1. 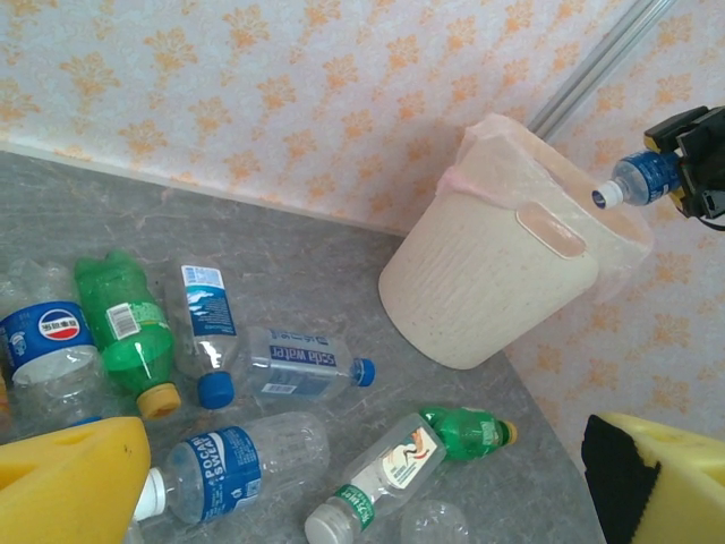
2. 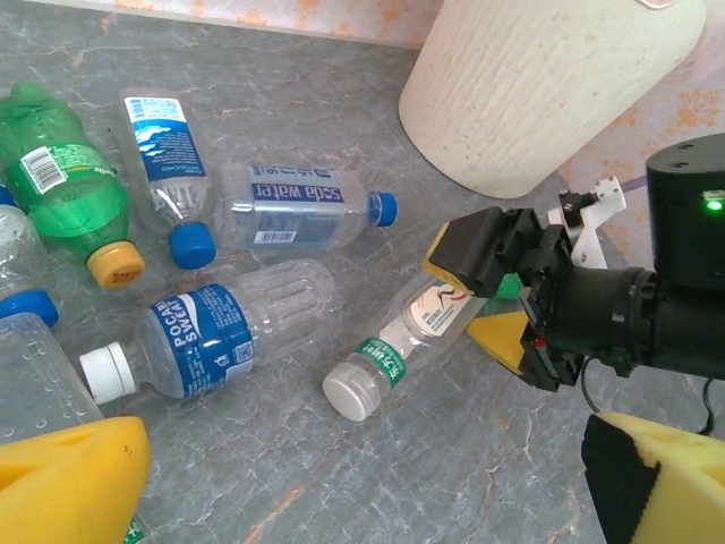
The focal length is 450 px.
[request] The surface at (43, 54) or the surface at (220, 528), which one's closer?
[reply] The surface at (220, 528)
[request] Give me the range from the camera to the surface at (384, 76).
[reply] About 613 millimeters
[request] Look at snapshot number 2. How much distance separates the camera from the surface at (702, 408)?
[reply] About 496 millimeters
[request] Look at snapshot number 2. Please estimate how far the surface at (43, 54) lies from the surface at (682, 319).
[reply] About 532 millimeters
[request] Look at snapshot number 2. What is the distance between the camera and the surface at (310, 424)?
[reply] About 316 millimeters
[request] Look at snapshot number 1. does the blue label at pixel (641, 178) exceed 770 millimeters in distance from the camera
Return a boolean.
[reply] False
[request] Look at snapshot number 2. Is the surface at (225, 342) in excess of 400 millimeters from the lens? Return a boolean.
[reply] False
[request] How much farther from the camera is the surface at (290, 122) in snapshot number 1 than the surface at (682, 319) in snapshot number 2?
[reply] 427 millimeters
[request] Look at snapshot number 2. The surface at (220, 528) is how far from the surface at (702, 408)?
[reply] About 525 millimeters
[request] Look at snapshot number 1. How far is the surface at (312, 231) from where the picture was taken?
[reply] About 724 millimeters
